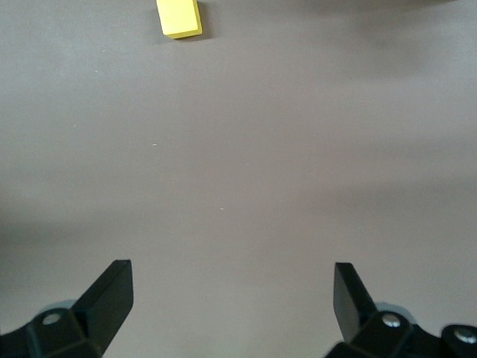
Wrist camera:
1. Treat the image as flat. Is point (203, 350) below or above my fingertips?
below
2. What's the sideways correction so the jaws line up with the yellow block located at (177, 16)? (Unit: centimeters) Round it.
left: 10 cm
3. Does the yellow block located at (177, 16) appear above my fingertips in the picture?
yes
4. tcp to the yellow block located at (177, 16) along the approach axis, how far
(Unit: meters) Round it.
0.33 m
